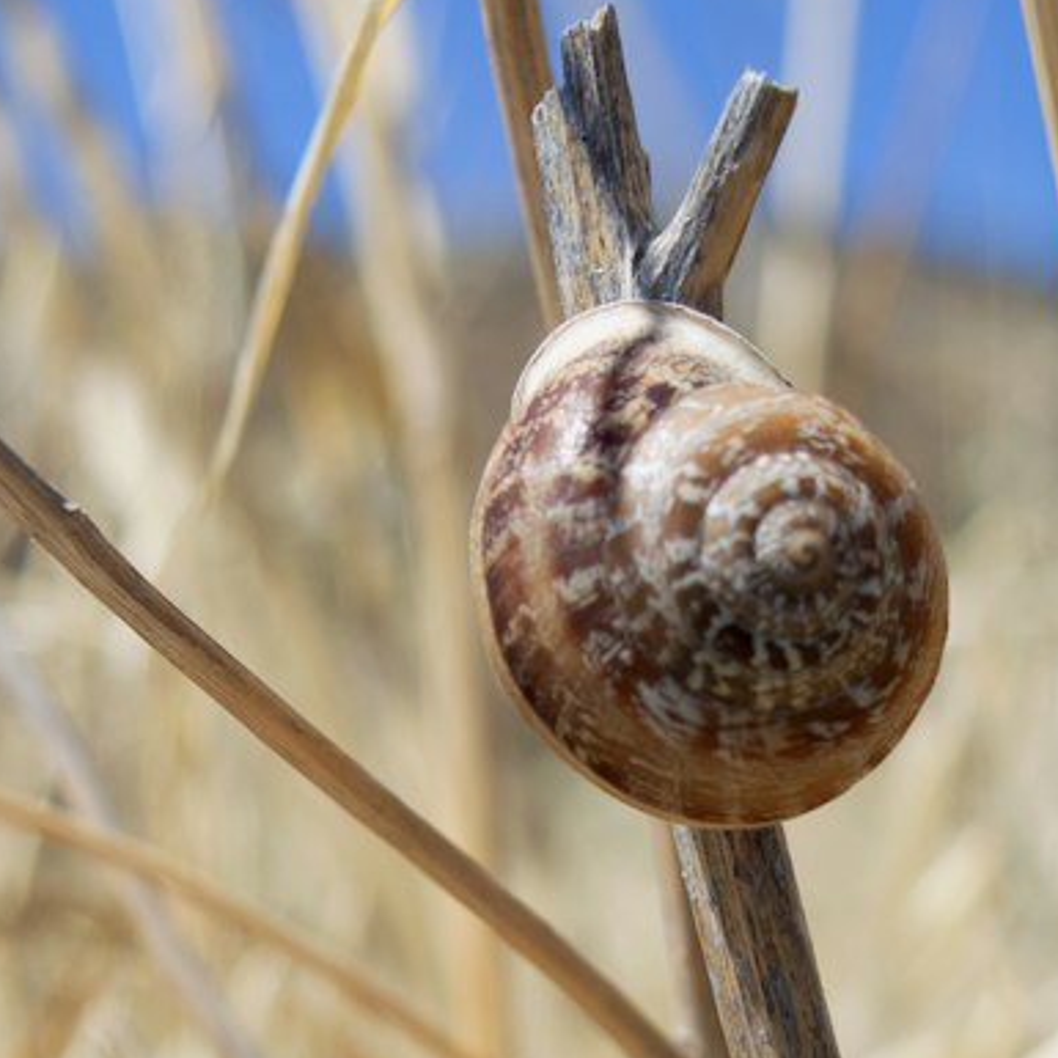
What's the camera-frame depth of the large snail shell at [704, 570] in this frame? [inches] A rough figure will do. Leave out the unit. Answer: 3
